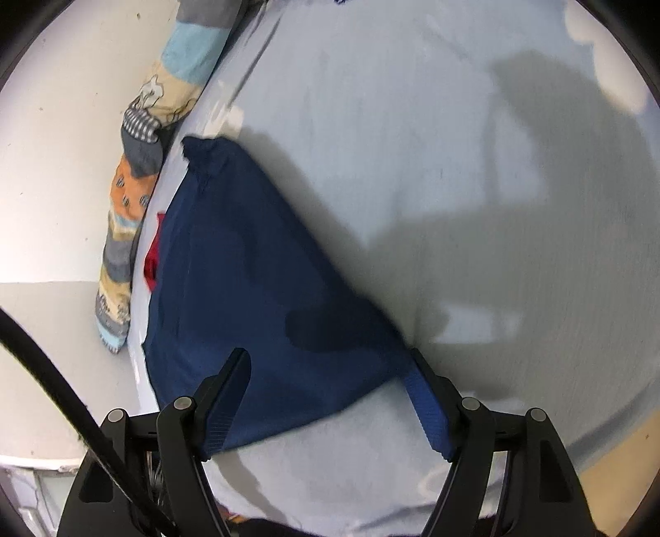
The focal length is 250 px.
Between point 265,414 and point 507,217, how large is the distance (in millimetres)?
187

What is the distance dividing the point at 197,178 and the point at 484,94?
27.4cm

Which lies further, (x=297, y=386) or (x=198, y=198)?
(x=198, y=198)

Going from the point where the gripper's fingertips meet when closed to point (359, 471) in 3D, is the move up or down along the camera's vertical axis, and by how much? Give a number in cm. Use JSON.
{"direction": "down", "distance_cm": 8.2}

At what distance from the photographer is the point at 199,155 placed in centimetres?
22.3

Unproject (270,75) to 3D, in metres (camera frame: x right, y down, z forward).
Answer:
(-0.058, -0.218, 0.193)

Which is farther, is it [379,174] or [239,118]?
[239,118]

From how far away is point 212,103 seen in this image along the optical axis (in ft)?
0.946

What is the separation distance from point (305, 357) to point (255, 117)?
0.220 m

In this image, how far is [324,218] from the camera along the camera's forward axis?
0.145m

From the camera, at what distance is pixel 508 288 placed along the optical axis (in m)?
0.083

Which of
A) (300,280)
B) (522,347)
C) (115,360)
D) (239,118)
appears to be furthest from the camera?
(115,360)

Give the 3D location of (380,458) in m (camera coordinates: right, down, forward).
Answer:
(0.031, 0.100, 0.120)

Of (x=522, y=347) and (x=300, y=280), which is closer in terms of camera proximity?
(x=522, y=347)

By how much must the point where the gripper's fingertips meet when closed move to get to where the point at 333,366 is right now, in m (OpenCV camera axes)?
(0.002, 0.005, -0.001)

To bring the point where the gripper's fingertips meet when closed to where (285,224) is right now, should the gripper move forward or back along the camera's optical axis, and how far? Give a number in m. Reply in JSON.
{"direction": "forward", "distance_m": 0.023}

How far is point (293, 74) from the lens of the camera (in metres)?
0.170

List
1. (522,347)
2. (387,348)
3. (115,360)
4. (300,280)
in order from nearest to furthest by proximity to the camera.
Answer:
(522,347), (387,348), (300,280), (115,360)

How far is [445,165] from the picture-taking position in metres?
0.098

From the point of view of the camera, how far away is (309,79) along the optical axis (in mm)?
156

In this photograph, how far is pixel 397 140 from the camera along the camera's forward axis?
0.113 meters

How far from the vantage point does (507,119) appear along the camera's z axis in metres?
0.073

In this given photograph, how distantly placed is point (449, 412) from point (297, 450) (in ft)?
0.473

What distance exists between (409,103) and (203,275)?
0.205 metres

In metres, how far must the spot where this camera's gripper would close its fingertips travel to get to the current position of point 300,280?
0.044

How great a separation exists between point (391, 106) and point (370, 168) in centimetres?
4.1

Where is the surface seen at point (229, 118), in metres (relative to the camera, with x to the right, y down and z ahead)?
(-0.115, -0.198, 0.240)
